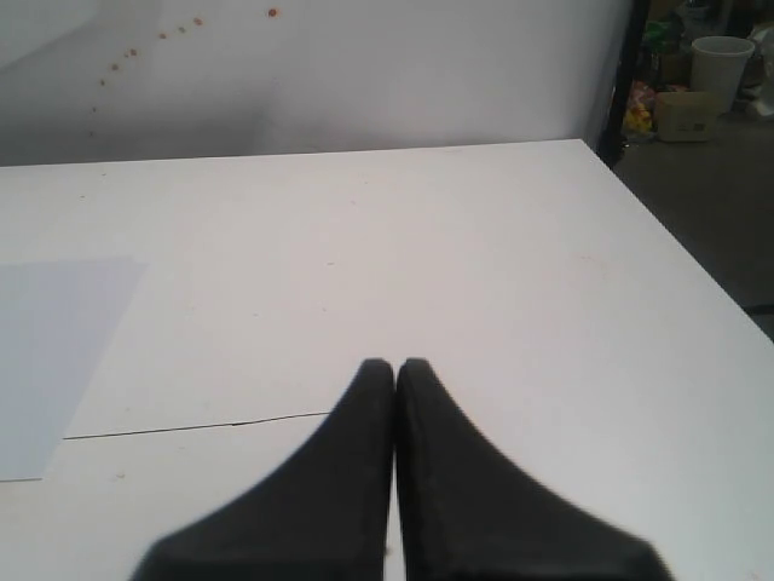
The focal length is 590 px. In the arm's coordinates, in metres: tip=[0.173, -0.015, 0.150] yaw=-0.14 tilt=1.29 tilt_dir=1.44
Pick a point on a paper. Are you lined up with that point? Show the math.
Paper: at (63, 309)
Where the gripper would land, going straight down: below the image
Error right in the image ≈ -0.240 m
Error up in the image ≈ 0.259 m
Image right, in the arm's axes = (cos(yaw), sin(yaw)) = (cos(-0.14), sin(-0.14)) = (0.990, -0.140)
Image up, in the arm's axes = (-sin(yaw), cos(yaw)) = (0.140, 0.990)
Move = error right × image right + error up × image up = -0.240 × (0.990, -0.140) + 0.259 × (0.140, 0.990) = (-0.201, 0.290) m
Goal = tip + move = (0.173, -0.015) + (-0.201, 0.290) = (-0.028, 0.275) m
Length of the move = √((-0.201)² + 0.290²) = 0.353 m
Lined up (within 0.02 m)? 0.353 ≥ 0.02, so no
